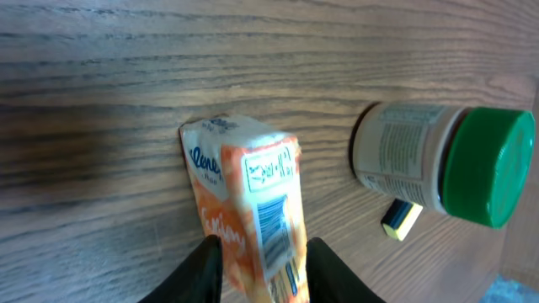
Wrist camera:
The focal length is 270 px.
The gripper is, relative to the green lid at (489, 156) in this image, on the left.
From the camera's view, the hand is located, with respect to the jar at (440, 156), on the left.
